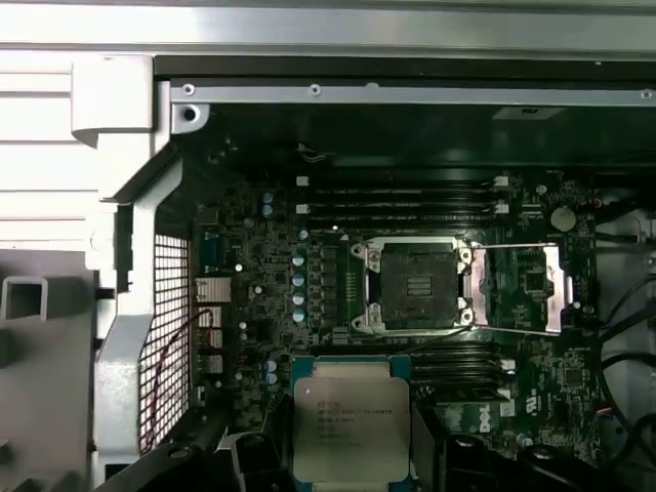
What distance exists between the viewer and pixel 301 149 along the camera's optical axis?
0.865ft

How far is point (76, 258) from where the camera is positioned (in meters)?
0.316

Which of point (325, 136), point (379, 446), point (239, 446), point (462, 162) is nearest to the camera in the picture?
point (239, 446)

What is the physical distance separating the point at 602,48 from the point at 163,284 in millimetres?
395

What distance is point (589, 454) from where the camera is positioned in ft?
1.024

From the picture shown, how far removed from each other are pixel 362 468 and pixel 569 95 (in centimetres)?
16.9

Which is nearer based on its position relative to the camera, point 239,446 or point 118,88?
point 239,446

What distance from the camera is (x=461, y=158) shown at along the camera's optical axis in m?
0.290

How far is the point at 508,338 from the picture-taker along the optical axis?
12.34 inches

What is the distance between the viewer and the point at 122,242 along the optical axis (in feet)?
0.562

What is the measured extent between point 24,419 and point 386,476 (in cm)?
30.6

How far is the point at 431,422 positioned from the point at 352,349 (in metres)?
0.179

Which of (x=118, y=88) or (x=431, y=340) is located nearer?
(x=118, y=88)

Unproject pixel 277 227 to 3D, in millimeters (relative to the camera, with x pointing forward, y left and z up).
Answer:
(309, 37, 19)

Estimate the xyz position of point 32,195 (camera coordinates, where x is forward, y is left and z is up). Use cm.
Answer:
(32.0, 23.5, 4.5)

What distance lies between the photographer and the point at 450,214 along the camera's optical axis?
1.023ft

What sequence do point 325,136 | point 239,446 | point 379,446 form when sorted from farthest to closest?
point 325,136 → point 379,446 → point 239,446

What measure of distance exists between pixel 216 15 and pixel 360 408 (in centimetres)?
32.5

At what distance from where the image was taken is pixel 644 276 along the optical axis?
333 mm

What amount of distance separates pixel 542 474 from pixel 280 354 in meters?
0.226

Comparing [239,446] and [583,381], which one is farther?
[583,381]

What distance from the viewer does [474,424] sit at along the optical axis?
310 mm

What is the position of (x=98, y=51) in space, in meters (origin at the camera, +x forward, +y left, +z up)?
(0.324, 0.184, 0.161)
